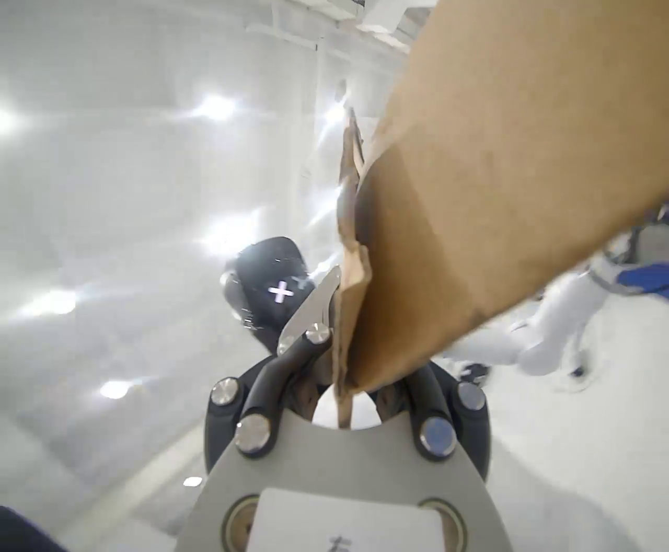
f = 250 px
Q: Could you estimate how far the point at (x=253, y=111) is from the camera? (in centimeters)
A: Maybe 310.4 centimeters.
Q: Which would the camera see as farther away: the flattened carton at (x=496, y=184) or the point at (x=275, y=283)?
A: It would be the point at (x=275, y=283).
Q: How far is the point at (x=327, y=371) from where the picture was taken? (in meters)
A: It's 0.089 meters away.
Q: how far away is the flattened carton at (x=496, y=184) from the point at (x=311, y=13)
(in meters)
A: Estimated: 4.437 meters.
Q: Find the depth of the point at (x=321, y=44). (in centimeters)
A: The point at (x=321, y=44) sits about 332.5 centimeters away.
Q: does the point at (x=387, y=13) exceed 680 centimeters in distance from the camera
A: Nope.
